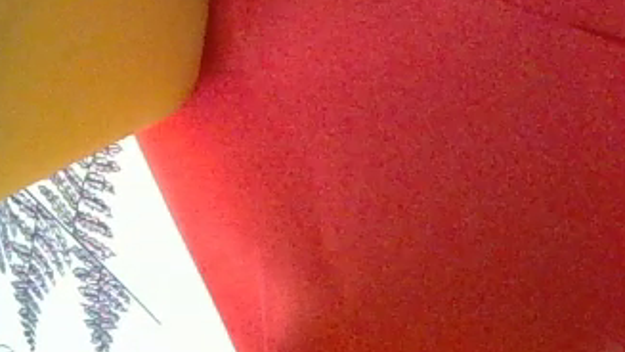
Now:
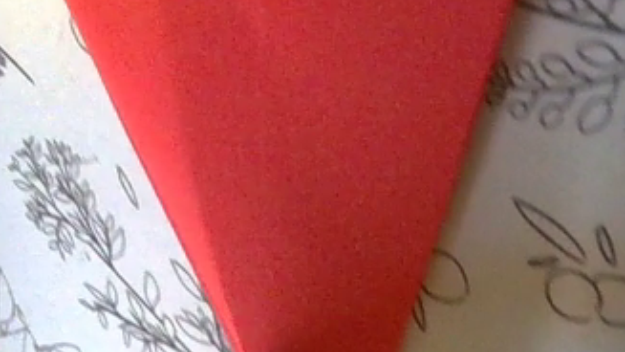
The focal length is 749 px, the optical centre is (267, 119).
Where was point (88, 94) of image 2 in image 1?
[222, 348]
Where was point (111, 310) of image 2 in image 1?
out of view
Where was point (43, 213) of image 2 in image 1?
out of view
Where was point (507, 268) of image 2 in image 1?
out of view
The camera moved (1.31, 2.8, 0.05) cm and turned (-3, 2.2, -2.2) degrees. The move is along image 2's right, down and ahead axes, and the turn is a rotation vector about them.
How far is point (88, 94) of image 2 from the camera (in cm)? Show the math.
In image 1: (222, 348)
Lens distortion: small
Corrected for the turn = (222, 348) rotated by (3, -2.2, 2.2) degrees = (186, 304)
Disparity in y = 304 - 94 = 210 px
Pixels from centre = 304 - 119 = 185 px
Depth = (focal length × move down - pixels from centre × move ahead) / disparity = (749 × 2.8 - 185 × 0.05) / 210 = (2097.2 - 9.25) / 210 = 2087.95 / 210 = 9.9 cm
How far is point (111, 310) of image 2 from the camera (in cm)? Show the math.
In image 1: out of view, so can't triangulate
Depth ≈ 10.9 cm
